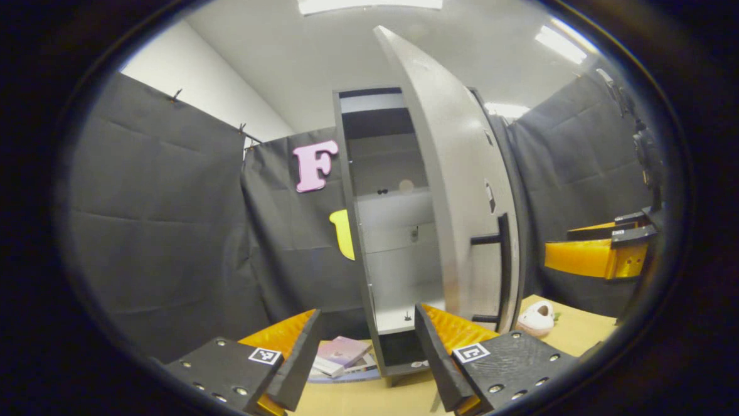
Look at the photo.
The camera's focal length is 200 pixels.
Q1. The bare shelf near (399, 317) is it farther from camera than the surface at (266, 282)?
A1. No.

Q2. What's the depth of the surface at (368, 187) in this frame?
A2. 72.0 cm.

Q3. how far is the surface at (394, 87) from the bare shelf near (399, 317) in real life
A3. 72.6 cm.

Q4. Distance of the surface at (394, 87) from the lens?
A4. 46.6 cm.

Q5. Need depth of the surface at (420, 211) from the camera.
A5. 71.9 cm.

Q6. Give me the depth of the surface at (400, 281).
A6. 69.8 cm.

